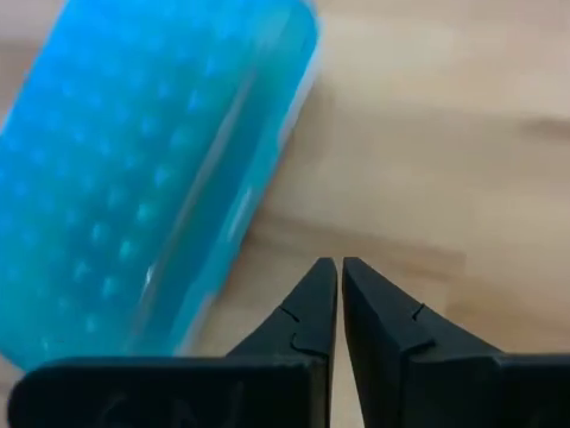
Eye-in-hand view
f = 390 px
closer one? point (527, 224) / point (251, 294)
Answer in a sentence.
That would be point (527, 224).
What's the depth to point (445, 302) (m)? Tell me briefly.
Roughly 0.185 m from the viewpoint.
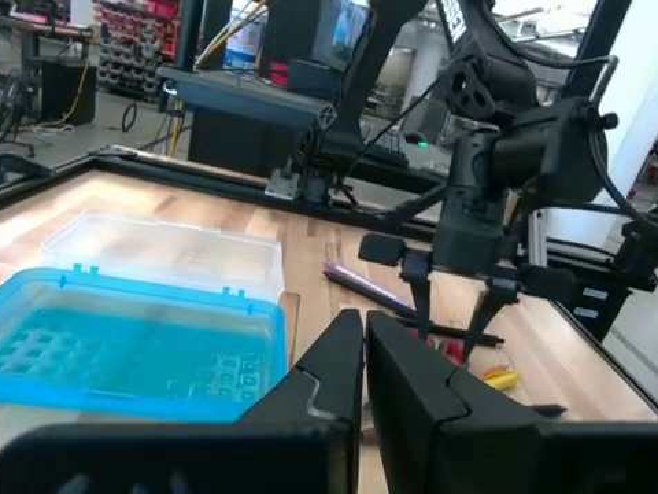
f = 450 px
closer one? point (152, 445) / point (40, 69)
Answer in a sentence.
That would be point (152, 445).
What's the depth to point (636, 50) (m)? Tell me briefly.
Roughly 2.649 m from the viewpoint.
